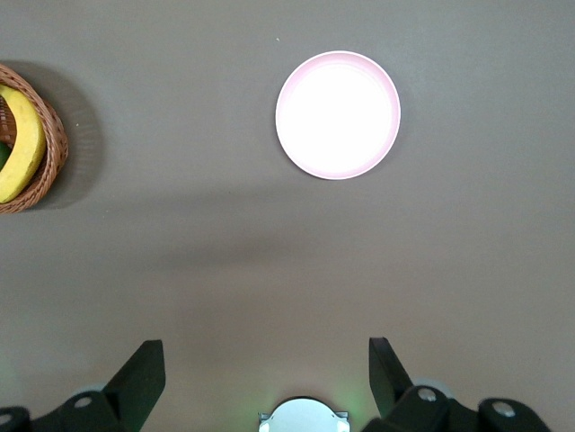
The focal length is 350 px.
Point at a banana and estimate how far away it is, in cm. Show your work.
Pixel: (29, 150)
Edges: (22, 94), (22, 188)
Size in the image = 188 − 94 = 94 px
True size ≈ 15.1 cm
Depth = focal length × true size / size in the image = 350 × 15.1 / 94 = 56.2 cm
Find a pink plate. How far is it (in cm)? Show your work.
Pixel: (338, 112)
Edges: (338, 51), (338, 178)
Size in the image = 178 − 51 = 127 px
True size ≈ 19.6 cm
Depth = focal length × true size / size in the image = 350 × 19.6 / 127 = 54.0 cm
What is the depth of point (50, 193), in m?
0.632
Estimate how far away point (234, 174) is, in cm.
60.3
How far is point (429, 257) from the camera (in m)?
0.617
